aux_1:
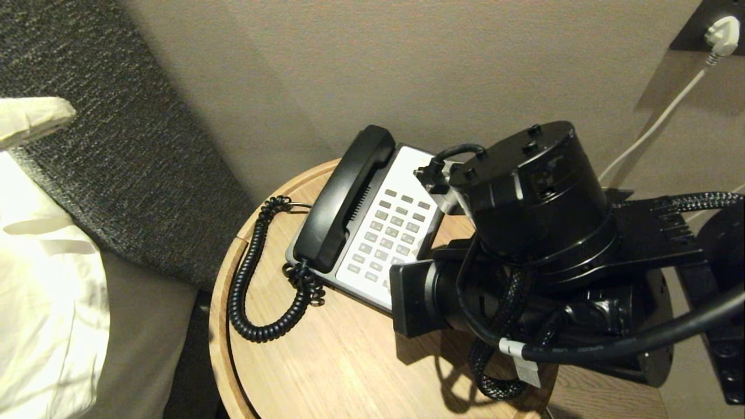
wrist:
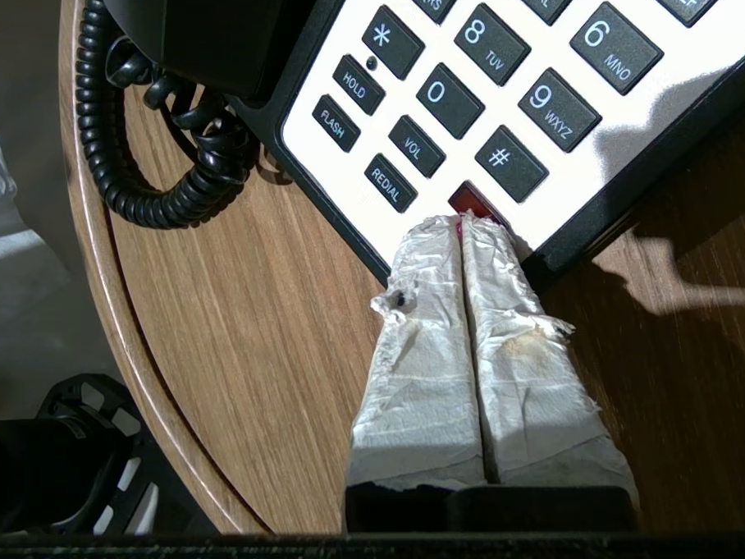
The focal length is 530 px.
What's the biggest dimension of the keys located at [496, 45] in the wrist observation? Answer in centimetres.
1.5 centimeters
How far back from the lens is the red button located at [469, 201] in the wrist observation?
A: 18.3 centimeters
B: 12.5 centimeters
B
